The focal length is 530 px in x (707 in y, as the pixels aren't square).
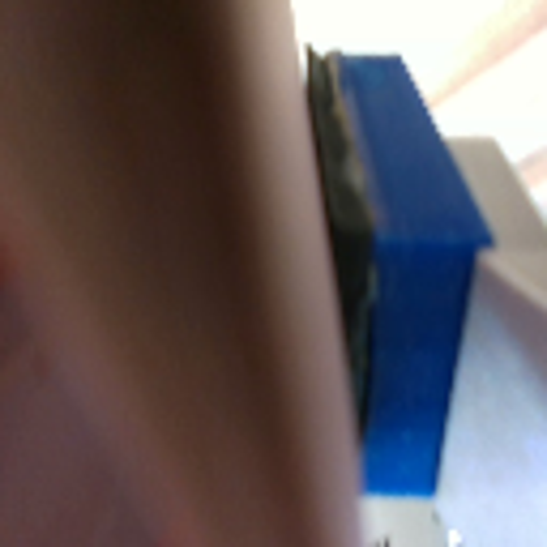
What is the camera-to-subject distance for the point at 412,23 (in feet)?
1.38

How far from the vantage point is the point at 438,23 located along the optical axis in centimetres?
42.8
